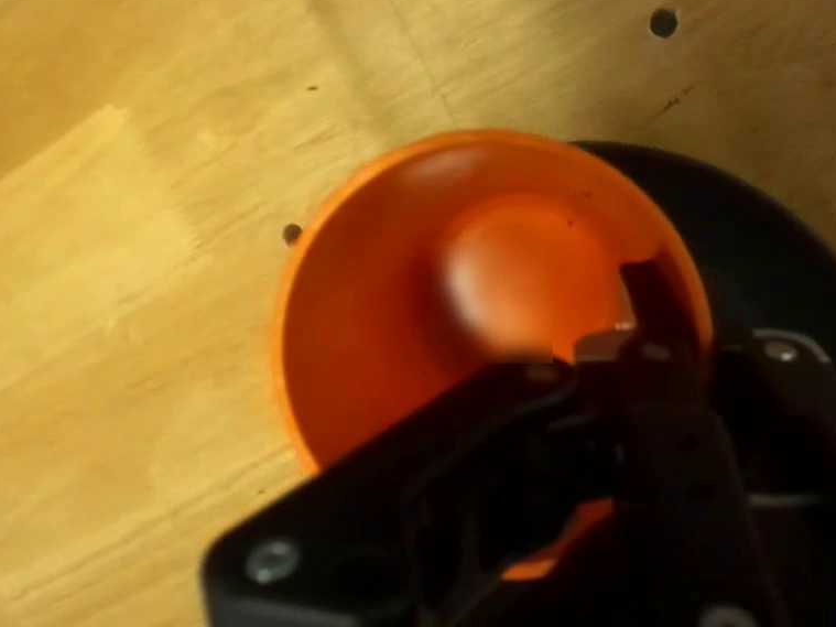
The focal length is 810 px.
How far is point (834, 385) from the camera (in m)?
0.118
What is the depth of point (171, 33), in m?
0.318
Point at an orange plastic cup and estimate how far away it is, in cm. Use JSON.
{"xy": [466, 245], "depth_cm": 20.5}
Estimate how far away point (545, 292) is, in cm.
20.6
